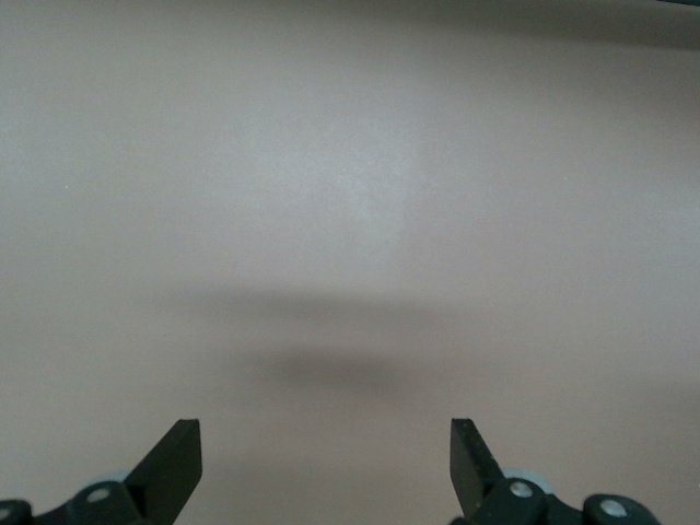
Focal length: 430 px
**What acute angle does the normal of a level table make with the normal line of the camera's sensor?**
4 deg

